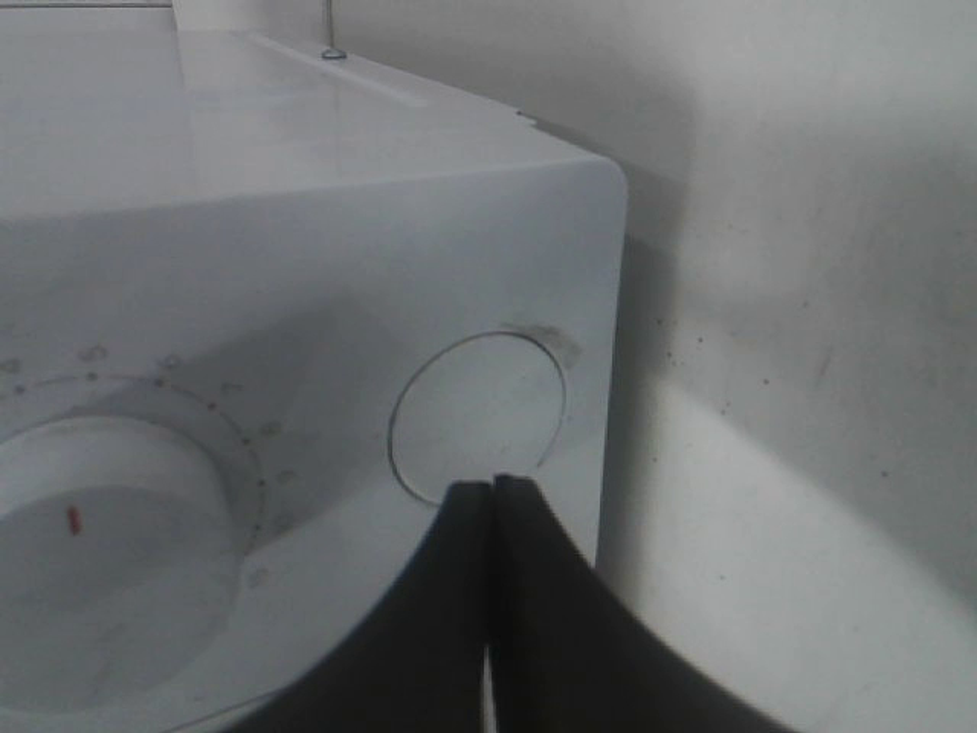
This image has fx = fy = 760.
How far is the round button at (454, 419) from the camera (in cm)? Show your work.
Real size: about 3.5 cm
Opposite edges: (388, 441), (565, 383)
Size in pixels = sqrt((565 - 388)^2 + (441 - 383)^2) = 186 px
Depth = focal length * real size / size in pixels = 760 * 3.5 / 186 = 14.3 cm
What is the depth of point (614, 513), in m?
0.187
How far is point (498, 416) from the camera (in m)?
0.140
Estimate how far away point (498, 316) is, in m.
0.133
